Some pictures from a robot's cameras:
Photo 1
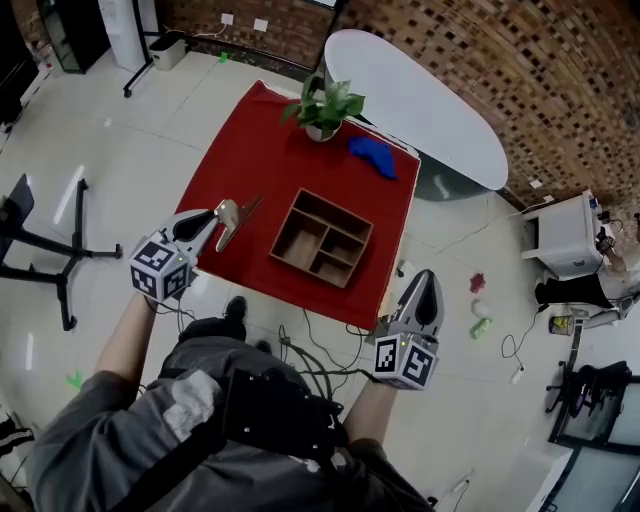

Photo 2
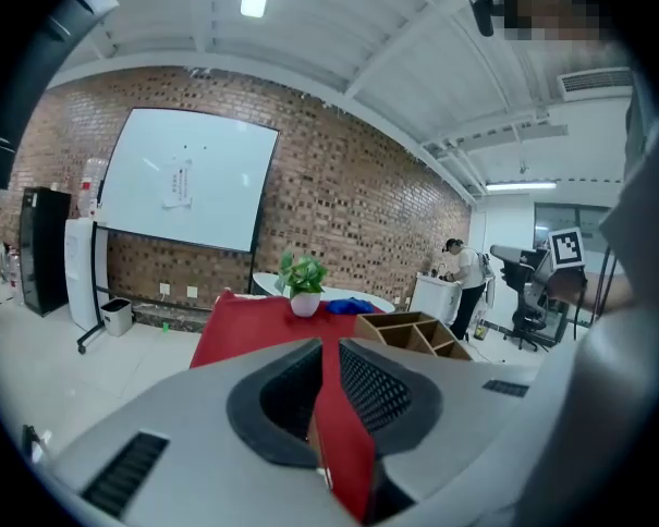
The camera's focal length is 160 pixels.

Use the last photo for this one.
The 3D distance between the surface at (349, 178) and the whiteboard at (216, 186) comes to 156 centimetres.
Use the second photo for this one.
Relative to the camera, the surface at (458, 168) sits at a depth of 306 centimetres.
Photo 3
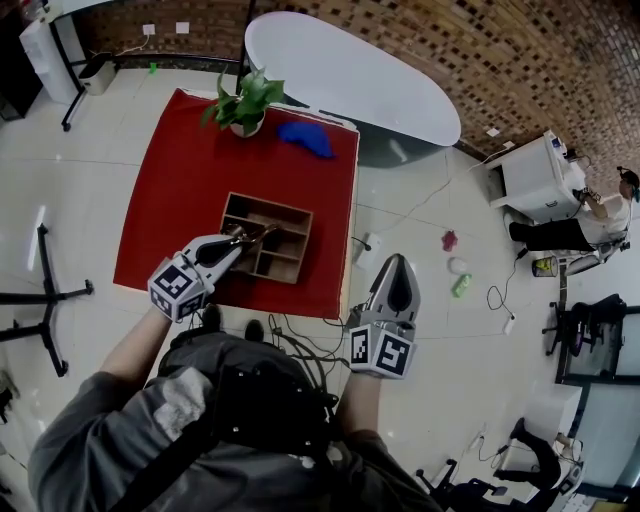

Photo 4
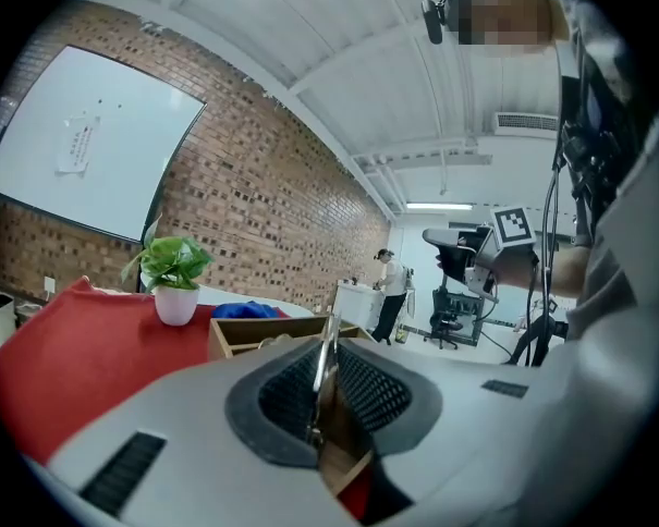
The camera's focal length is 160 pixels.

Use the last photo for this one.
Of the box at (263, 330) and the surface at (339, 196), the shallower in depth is the box at (263, 330).
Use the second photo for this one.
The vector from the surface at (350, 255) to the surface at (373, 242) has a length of 43 centimetres.
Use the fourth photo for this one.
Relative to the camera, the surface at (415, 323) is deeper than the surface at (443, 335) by 89 centimetres.
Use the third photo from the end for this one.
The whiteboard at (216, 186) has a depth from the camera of 108 centimetres.
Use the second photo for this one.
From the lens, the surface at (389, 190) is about 232 centimetres away.
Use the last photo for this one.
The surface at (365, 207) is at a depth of 368 centimetres.
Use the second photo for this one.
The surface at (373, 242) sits 236 centimetres from the camera.
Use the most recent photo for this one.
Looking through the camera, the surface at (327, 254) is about 283 centimetres away.
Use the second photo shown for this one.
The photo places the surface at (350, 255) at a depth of 222 centimetres.
